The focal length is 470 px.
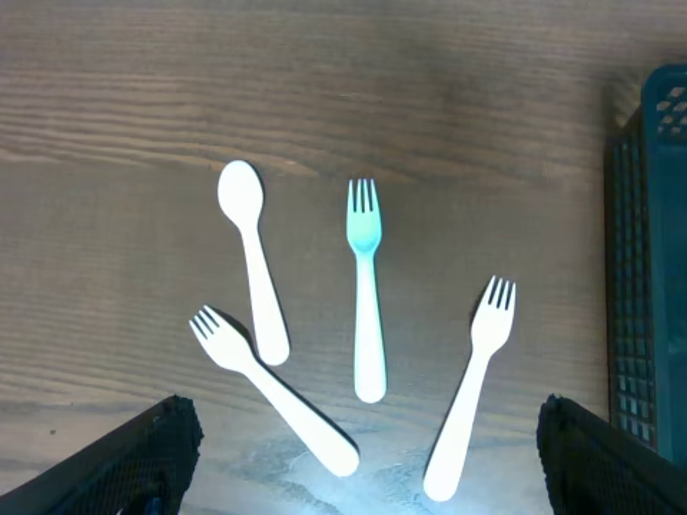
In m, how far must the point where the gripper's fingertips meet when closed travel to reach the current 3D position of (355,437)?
0.25

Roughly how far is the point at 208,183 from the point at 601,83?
0.32 meters

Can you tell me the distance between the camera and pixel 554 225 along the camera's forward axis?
0.34 metres

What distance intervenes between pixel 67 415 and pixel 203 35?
0.32m

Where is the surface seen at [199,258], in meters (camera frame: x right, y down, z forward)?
(-0.110, 0.001, 0.361)

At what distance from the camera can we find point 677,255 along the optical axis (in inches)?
12.64

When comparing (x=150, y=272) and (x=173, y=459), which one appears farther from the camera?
(x=150, y=272)

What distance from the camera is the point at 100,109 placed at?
0.39 m

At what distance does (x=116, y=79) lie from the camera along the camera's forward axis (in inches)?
15.53

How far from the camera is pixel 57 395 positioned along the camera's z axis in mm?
354

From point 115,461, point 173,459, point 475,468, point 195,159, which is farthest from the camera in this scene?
point 195,159

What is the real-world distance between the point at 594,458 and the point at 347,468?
27.8 centimetres

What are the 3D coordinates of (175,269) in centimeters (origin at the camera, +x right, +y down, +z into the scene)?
(-12.8, 0.9, 36.1)

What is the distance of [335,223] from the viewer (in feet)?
1.16

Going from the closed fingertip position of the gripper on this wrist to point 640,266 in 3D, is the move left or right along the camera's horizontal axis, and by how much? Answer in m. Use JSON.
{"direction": "right", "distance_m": 0.175}

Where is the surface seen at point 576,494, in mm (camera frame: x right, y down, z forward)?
(41, 42, 80)

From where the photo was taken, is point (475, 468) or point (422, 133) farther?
point (422, 133)

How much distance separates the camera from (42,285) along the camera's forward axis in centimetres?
37.0

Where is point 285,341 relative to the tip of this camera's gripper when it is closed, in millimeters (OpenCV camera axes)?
(-45, 27, 246)

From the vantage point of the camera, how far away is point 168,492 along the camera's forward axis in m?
0.09

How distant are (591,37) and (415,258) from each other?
8.94 inches

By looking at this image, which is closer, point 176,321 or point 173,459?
point 173,459

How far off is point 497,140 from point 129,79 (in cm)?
30.5

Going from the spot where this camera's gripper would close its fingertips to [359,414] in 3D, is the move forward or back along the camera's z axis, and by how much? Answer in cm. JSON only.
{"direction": "forward", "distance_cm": 23.4}

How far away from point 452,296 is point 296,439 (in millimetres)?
151

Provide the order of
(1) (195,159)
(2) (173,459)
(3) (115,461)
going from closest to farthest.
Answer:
(3) (115,461)
(2) (173,459)
(1) (195,159)

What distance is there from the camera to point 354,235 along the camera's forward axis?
0.35 metres
